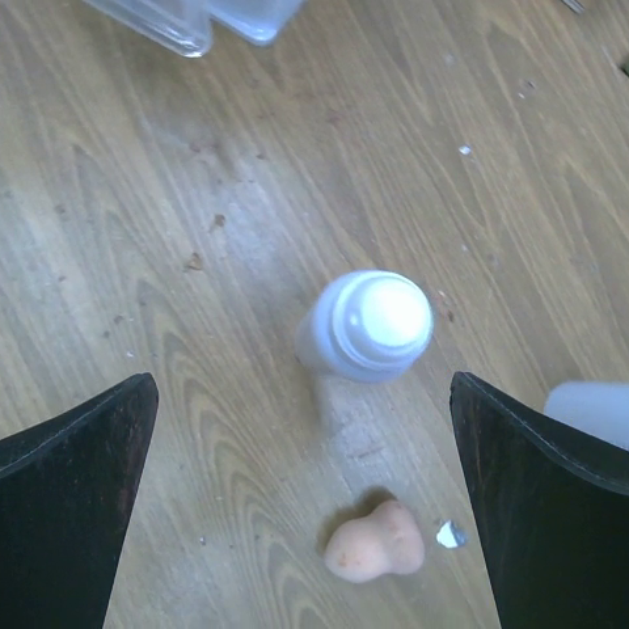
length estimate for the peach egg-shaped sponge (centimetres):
5.3
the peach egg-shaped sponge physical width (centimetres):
3.1
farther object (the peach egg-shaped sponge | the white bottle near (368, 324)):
peach egg-shaped sponge
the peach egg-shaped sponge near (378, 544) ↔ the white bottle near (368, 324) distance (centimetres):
16.4
